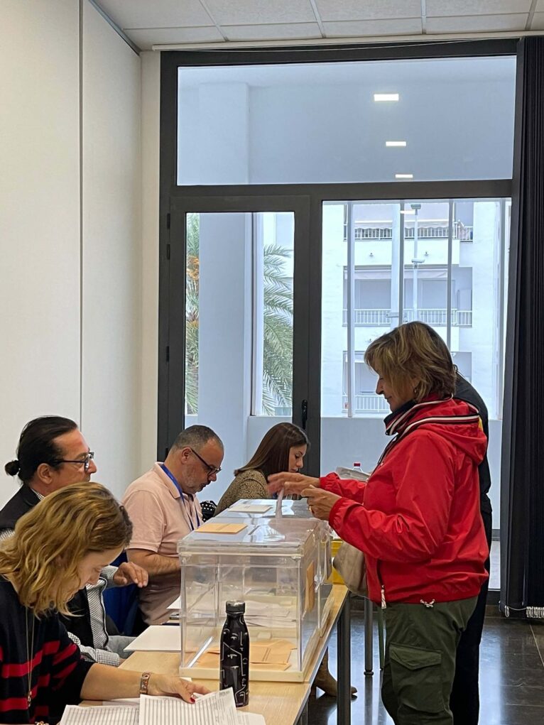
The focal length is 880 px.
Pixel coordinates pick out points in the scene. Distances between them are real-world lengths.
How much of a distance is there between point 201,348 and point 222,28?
1803mm

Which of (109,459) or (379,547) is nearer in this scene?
(379,547)

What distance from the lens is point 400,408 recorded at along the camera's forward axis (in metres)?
2.35

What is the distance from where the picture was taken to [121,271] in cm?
485

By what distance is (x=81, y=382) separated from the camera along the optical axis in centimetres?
426

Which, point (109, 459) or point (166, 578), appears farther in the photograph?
point (109, 459)

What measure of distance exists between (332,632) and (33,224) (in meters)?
2.17

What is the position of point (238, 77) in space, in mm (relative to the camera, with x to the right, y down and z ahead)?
(-199, -1679, 5176)

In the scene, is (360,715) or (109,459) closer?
(360,715)

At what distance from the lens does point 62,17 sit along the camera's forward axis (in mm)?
4016

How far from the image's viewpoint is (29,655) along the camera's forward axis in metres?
1.76

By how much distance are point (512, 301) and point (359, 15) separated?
1724 mm

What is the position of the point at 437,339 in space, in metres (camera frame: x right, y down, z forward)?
(0.44, -0.06, 2.34)

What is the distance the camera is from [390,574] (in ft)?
7.45

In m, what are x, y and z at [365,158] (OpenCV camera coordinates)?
(0.54, -1.18, 5.10)

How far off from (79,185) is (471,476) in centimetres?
270

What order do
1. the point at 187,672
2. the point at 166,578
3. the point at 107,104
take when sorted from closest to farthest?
the point at 187,672, the point at 166,578, the point at 107,104

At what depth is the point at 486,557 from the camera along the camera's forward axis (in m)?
2.30

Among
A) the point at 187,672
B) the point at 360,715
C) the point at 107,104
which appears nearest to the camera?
the point at 187,672

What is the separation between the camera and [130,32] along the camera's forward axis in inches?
192

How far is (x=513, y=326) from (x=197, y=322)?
71.8 inches

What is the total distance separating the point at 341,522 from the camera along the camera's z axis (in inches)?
87.5

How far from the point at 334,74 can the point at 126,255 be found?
1607mm
